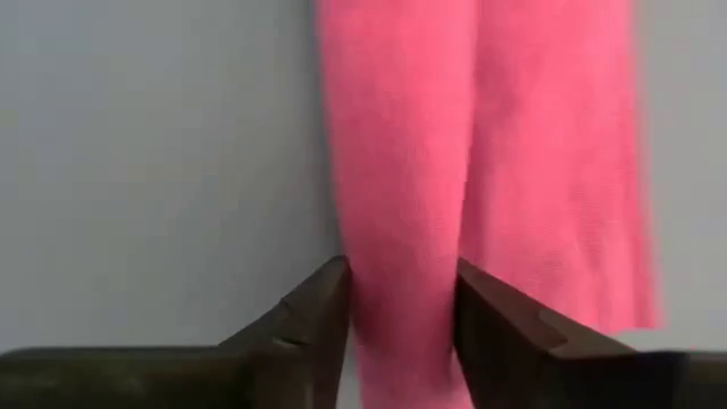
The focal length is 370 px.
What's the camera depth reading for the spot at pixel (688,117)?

about 14 cm

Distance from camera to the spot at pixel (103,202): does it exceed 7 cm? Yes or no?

yes

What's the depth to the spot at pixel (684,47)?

about 14 cm

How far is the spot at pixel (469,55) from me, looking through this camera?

about 12 cm

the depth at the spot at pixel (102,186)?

about 10 cm

